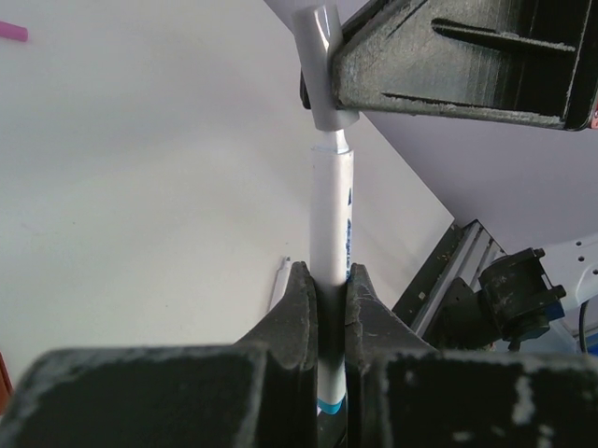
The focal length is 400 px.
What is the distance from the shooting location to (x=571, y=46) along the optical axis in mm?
116

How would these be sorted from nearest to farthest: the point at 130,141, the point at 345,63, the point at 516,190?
1. the point at 345,63
2. the point at 130,141
3. the point at 516,190

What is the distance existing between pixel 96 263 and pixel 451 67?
295mm

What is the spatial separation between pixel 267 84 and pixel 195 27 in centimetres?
12.3

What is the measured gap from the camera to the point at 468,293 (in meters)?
0.558

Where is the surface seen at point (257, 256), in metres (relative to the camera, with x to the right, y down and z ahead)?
(-0.041, 0.032, 0.409)

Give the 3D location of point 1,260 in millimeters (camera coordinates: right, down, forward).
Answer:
(-198, 25, 288)

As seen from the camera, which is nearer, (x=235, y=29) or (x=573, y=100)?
(x=573, y=100)

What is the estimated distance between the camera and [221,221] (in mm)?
409

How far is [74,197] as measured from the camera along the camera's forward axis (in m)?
0.341

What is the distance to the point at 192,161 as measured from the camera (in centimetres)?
43.4

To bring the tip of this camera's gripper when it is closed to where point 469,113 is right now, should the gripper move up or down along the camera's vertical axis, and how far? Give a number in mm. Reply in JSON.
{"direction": "up", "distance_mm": 52}

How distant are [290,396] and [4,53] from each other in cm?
45.8

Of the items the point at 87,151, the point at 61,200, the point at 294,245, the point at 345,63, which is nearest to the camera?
the point at 345,63

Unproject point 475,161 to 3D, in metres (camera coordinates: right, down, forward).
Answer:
(0.320, -0.113, 0.699)

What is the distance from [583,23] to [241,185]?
0.372 m

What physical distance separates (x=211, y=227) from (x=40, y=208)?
0.136 meters

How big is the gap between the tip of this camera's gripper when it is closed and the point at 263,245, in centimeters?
27.8

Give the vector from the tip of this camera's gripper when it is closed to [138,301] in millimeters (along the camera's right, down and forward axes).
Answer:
(-136, 41, 172)

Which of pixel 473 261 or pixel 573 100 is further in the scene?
pixel 473 261

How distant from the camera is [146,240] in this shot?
35.3 cm

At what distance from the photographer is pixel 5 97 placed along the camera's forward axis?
358 millimetres

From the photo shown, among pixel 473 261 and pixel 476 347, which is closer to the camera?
pixel 476 347

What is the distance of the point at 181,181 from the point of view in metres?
0.411

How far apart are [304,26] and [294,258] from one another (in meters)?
0.349

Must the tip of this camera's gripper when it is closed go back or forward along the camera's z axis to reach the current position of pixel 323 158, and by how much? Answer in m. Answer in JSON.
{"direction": "back", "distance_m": 0.047}

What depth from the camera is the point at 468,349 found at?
1.578 feet
